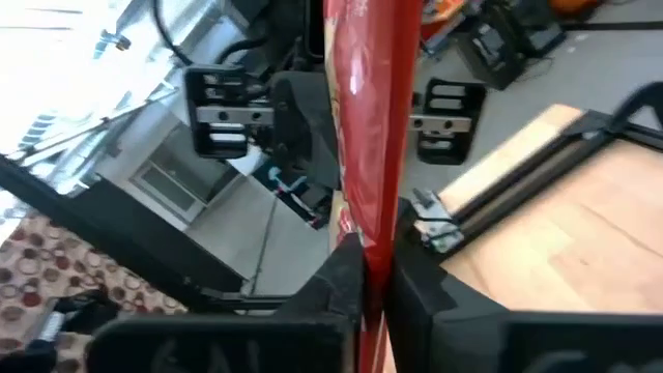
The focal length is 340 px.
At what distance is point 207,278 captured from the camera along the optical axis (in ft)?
10.247

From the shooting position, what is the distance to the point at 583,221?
46.5cm

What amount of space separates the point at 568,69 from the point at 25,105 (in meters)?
4.907

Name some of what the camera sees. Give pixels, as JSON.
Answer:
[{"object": "bag", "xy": [369, 123]}]

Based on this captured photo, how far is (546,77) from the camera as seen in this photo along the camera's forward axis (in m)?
2.324

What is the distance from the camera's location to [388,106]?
0.248 ft

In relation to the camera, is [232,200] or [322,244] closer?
[322,244]

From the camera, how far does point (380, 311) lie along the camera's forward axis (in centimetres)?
9.0

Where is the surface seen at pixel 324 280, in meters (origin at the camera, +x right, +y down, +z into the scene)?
(-0.002, 0.019, 0.071)

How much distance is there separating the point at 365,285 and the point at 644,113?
0.620 meters

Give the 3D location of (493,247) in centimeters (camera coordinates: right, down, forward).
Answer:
(26.3, 9.5, 54.7)

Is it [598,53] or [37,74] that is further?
[37,74]

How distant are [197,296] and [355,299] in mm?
619

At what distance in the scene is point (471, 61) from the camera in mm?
2786

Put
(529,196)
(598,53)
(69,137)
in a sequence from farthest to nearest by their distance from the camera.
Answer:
(69,137), (598,53), (529,196)

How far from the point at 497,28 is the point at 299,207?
6.899 feet

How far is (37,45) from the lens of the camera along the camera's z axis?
10.654 ft

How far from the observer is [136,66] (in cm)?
444.5
